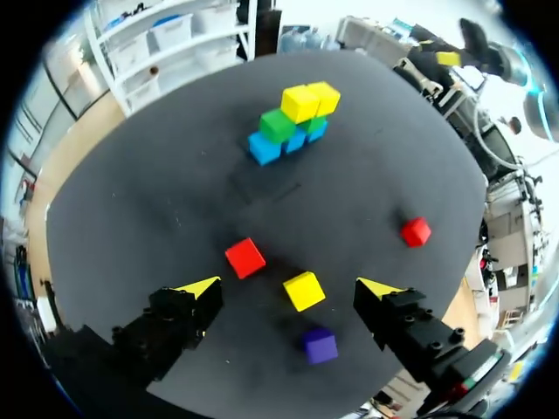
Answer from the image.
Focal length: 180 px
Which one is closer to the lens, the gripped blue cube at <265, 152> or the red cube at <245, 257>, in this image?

the red cube

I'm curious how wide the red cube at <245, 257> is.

0.030 metres

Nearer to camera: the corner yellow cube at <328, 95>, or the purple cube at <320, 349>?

the purple cube

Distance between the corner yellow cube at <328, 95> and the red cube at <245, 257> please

0.197 metres

